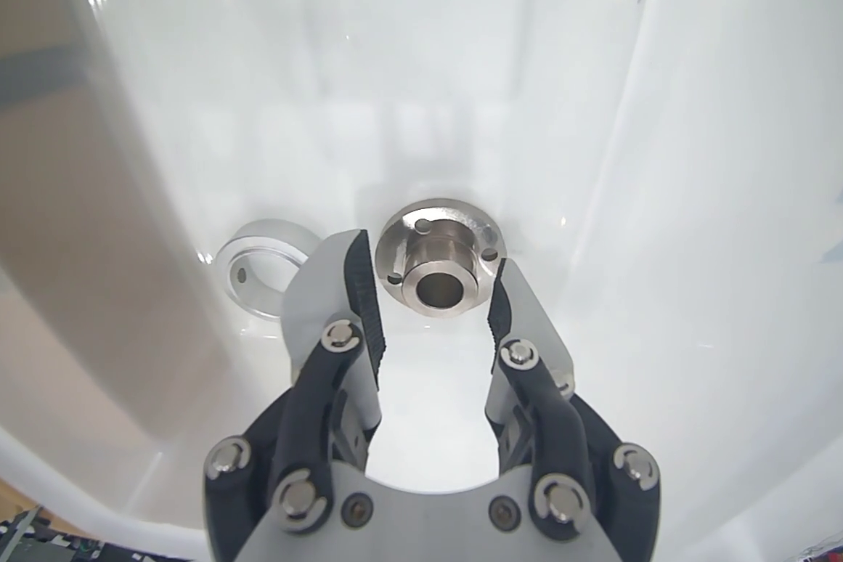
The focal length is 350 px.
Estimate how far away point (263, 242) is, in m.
0.138
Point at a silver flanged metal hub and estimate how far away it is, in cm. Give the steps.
Location: (443, 242)
Edge pixels: (417, 312), (460, 201)
Size in the image = √((460 − 417)² + (312 − 201)²) = 119 px
Physical size ≈ 4.6 cm
Depth = focal length × physical size ÷ size in the image = 350 × 4.6 ÷ 119 = 13.5 cm
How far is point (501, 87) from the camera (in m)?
0.113
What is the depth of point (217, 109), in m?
0.117
